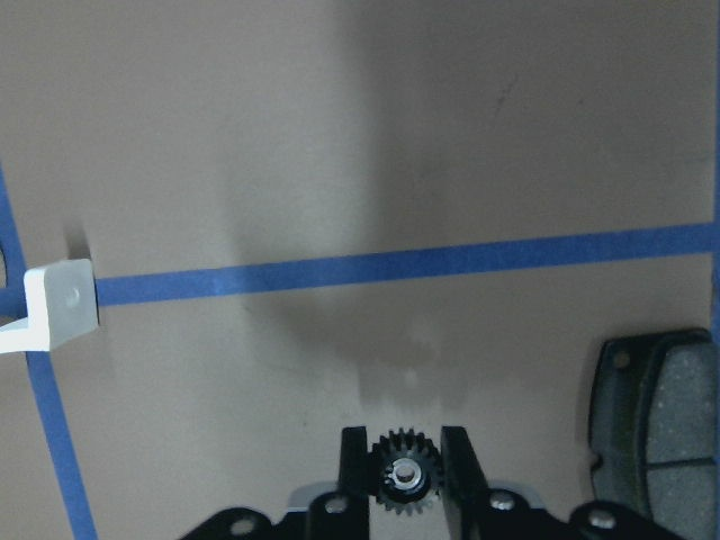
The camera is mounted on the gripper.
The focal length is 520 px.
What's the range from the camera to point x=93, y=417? Around 7.7 inches.
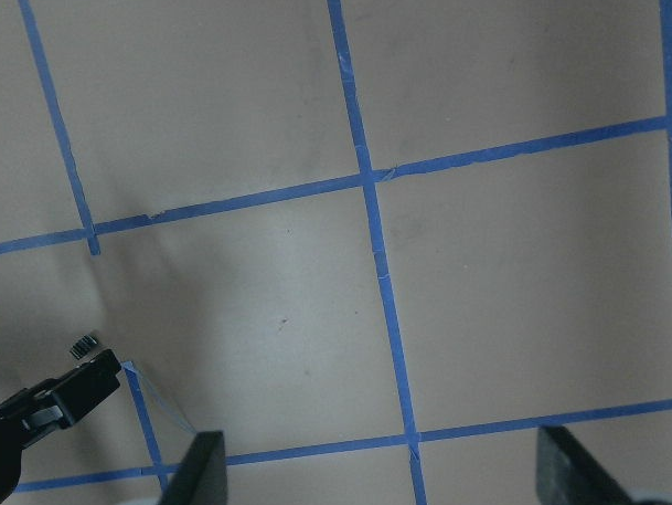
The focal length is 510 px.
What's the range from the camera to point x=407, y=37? Around 15.5 inches.
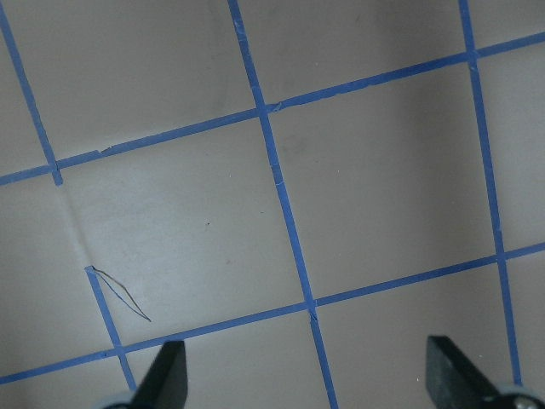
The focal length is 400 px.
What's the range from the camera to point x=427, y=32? Around 17.0 inches.
